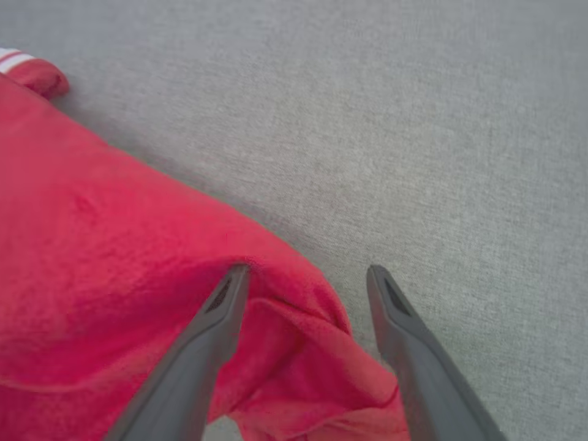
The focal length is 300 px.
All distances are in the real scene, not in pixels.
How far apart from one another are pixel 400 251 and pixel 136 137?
17.3 centimetres

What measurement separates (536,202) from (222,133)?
188 mm

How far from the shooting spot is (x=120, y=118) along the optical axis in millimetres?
200

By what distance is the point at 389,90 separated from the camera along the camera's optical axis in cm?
19.3

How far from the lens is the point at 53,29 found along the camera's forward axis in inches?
9.33

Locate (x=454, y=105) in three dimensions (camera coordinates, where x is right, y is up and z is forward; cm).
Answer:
(10.1, 7.3, 18.8)

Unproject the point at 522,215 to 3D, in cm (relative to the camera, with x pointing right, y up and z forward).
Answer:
(12.7, 0.3, 16.4)

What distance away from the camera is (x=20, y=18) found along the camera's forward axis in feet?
0.813

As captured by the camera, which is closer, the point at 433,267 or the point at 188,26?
the point at 433,267

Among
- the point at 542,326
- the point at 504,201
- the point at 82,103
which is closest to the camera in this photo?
the point at 542,326

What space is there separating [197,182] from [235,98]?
0.204 ft

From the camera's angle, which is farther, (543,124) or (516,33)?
(516,33)

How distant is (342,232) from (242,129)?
89 mm

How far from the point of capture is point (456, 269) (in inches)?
6.18

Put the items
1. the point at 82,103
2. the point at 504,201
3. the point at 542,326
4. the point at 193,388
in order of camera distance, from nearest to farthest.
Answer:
1. the point at 193,388
2. the point at 542,326
3. the point at 504,201
4. the point at 82,103

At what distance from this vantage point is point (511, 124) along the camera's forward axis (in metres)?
0.183

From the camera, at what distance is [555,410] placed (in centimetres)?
13.5

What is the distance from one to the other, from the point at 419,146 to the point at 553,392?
14.2cm

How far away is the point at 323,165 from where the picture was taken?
17.8 centimetres

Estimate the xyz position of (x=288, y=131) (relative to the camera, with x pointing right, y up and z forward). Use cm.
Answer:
(-0.3, 5.5, 18.7)

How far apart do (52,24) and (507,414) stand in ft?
1.304

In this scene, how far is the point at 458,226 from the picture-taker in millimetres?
164

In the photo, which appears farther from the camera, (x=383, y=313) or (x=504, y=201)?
(x=504, y=201)
